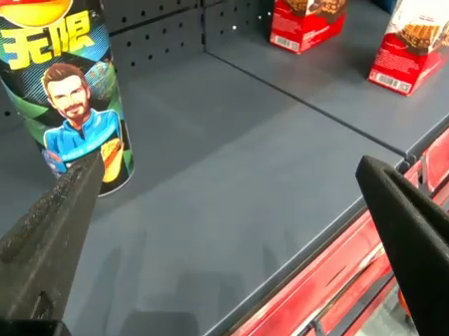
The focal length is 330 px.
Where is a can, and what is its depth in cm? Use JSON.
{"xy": [43, 36], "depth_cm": 19.4}
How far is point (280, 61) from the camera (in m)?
0.436
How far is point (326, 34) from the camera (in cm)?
48.1
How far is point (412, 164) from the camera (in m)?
0.299
